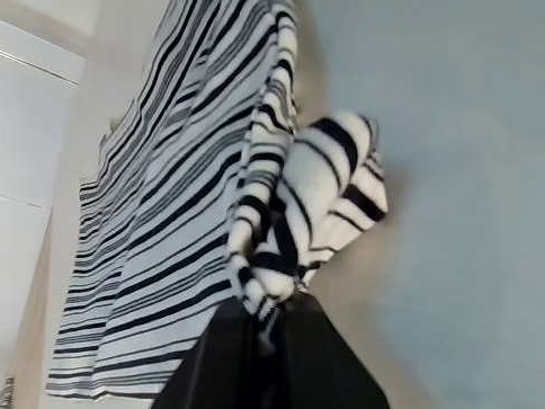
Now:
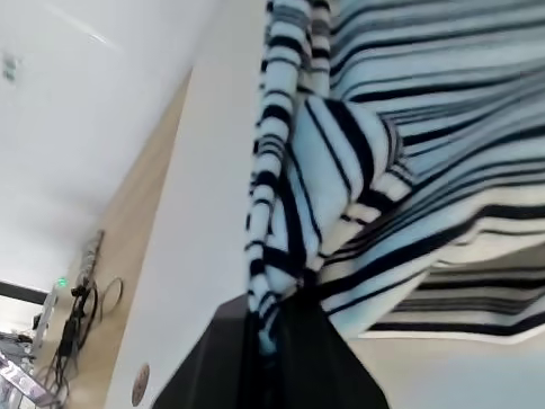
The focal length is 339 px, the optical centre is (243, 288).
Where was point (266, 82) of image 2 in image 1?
moved
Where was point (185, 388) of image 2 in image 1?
on the gripper
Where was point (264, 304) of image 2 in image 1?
on the gripper
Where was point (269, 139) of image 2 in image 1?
moved
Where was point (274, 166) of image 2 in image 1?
moved
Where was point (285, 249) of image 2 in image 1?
moved
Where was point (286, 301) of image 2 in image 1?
on the gripper
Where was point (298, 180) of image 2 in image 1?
moved
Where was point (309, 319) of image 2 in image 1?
on the gripper
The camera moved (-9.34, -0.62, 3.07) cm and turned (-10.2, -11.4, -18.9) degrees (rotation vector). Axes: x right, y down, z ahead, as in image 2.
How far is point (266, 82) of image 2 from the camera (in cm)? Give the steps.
Match in image 1: it moved, so can't triangulate
Depth ~ 8.6 cm
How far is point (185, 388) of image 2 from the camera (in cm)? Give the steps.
Match in image 1: it moves with the camera, so can't triangulate
Depth ~ 6.2 cm
